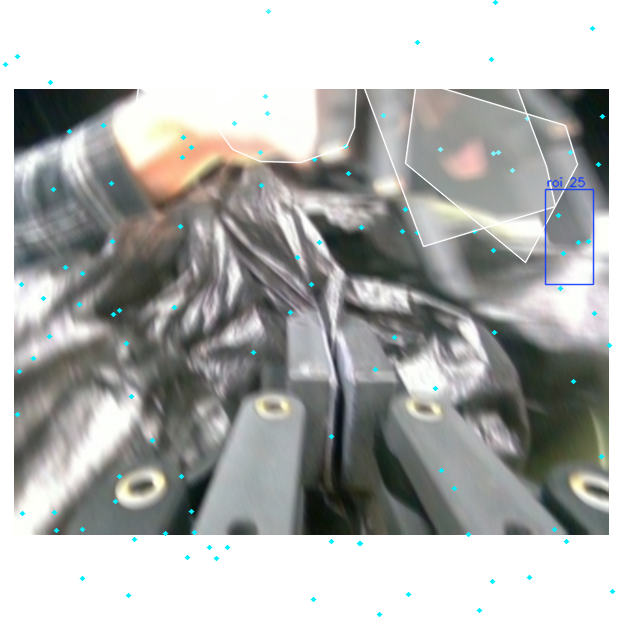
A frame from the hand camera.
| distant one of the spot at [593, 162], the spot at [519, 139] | the spot at [593, 162] |
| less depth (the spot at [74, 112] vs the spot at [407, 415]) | the spot at [407, 415] |
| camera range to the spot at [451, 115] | 18 cm |
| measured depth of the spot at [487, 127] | 18 cm |
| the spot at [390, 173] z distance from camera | 14 cm |
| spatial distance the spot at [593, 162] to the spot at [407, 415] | 137 cm |
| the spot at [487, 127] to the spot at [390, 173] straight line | 7 cm |
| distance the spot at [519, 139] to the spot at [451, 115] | 3 cm |
